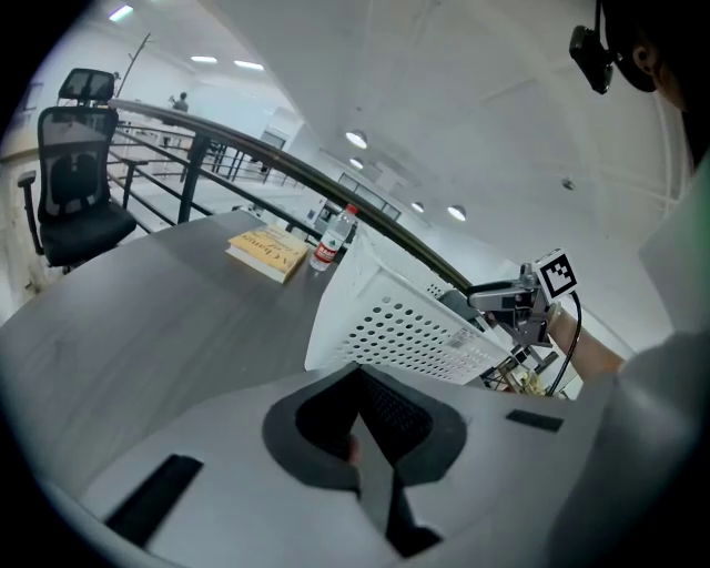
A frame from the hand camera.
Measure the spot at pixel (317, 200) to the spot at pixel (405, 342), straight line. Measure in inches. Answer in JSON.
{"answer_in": 286.3}

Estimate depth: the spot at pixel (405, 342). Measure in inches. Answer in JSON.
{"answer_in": 7.9}

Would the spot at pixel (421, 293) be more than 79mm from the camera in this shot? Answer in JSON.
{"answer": true}

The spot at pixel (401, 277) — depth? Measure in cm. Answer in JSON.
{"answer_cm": 15.1}

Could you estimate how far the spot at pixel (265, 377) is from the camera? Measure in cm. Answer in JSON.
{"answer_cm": 19.9}

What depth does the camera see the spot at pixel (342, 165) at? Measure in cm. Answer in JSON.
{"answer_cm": 548.1}

